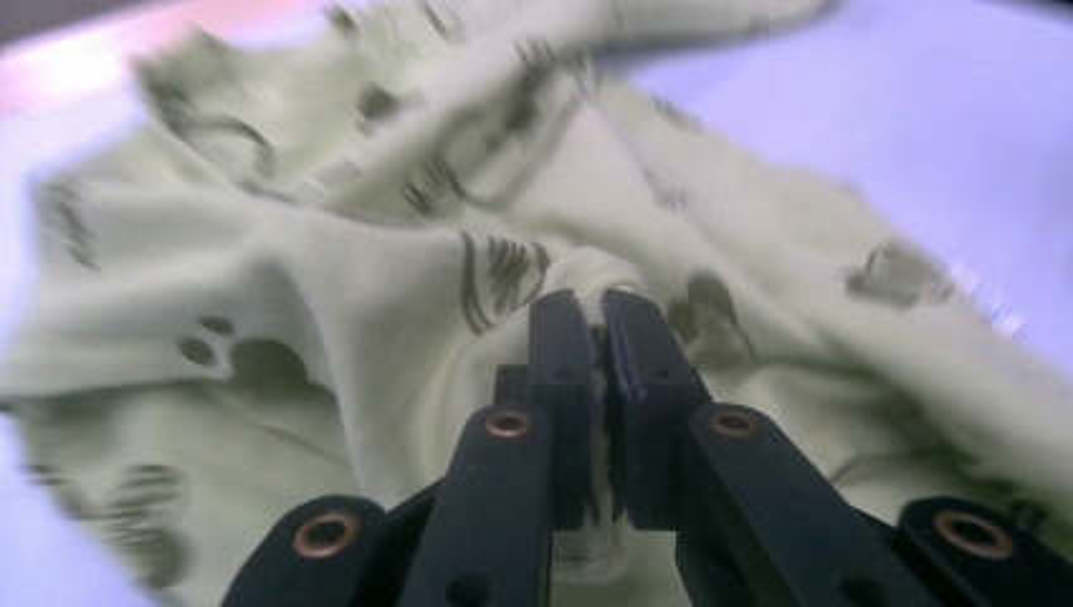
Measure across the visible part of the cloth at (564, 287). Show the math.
Real size ≈ 19.7 cm
Edges: (27, 319), (939, 265)
Size in pixels = sqrt((939 - 27)^2 + (319 - 265)^2) = 914 px
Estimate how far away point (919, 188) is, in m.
0.199
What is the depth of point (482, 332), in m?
0.119
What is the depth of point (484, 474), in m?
0.062
